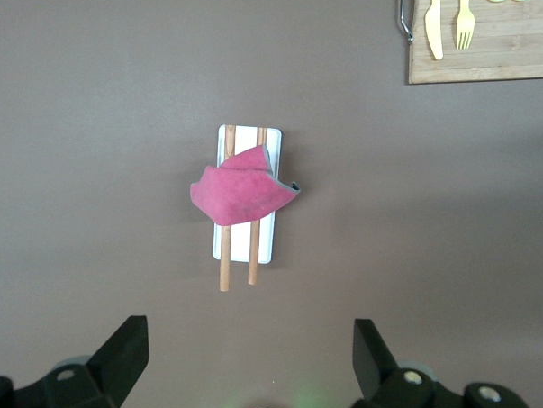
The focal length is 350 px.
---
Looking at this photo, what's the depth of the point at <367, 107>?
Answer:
583 mm
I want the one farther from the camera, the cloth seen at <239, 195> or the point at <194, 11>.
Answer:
the point at <194, 11>
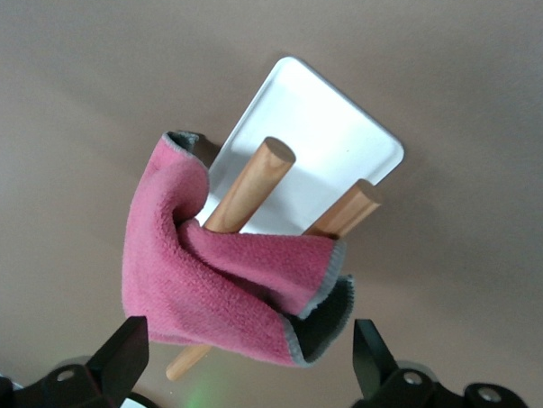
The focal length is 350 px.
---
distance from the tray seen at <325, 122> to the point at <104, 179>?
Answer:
225 mm
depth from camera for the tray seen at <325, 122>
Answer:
242 mm
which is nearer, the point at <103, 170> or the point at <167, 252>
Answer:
the point at <167, 252>
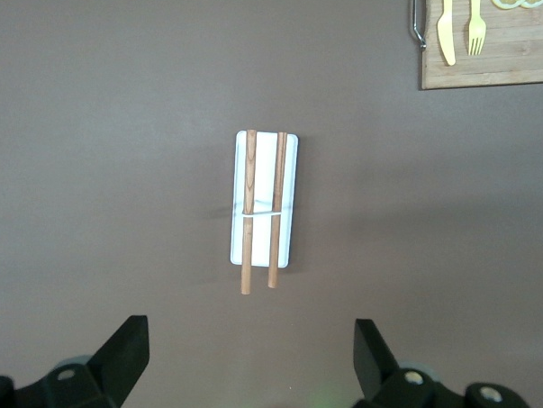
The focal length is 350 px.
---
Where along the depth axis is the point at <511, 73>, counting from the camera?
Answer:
565 mm
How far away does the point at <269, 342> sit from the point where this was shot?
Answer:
675 mm
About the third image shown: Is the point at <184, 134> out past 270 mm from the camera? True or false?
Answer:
true
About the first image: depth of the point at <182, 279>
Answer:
656 mm
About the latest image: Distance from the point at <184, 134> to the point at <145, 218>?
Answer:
170 mm
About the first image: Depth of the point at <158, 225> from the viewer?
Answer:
637 mm
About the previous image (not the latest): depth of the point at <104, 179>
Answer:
339 mm
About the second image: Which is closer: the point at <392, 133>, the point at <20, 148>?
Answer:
the point at <392, 133>
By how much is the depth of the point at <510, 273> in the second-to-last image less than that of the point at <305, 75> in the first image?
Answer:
313 mm
